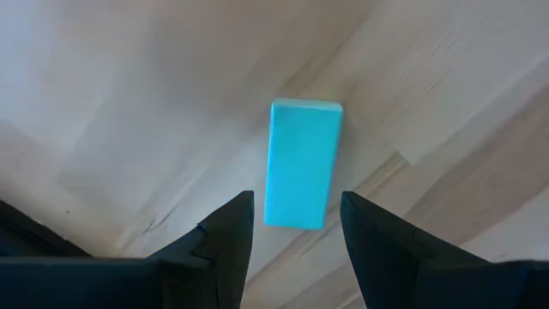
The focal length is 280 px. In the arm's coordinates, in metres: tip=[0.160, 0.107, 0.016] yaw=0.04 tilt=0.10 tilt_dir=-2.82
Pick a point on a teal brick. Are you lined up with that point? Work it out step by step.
Teal brick: pixel (299, 163)
Going straight down, the gripper lands at: (302, 183)
Offset right in the picture ≈ -0.002 m
Offset up in the picture ≈ 0.010 m
Picture right, in the arm's axes = (cos(yaw), sin(yaw)) = (cos(0.04), sin(0.04)) = (0.999, 0.040)
Picture up, in the arm's axes = (-sin(yaw), cos(yaw)) = (-0.040, 0.999)
Move = offset right · picture right + offset up · picture up = -0.002 · (0.999, 0.040) + 0.010 · (-0.040, 0.999) = (-0.002, 0.010) m
Target = tip + move = (0.160, 0.107) + (-0.002, 0.010) = (0.158, 0.117) m
Distance to move = √((-0.002)² + 0.010²) = 0.010 m
Lined up (within 0.02 m)? 0.010 < 0.02, so yes
